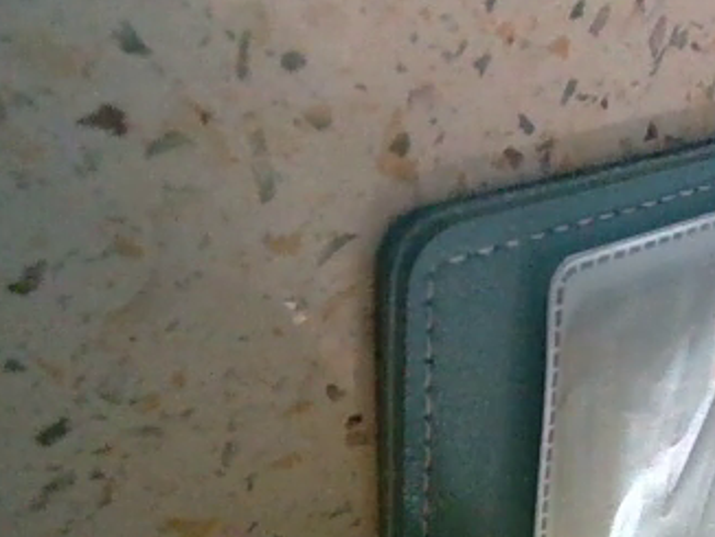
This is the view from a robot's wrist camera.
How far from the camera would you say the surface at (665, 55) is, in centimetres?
8.4 centimetres.
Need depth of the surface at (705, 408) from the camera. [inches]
3.8 inches.
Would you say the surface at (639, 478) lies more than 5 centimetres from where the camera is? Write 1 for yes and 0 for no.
1
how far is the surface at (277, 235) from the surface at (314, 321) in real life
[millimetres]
9 millimetres.
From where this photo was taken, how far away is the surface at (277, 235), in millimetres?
65 millimetres.
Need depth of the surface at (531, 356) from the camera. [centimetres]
8.0 centimetres.
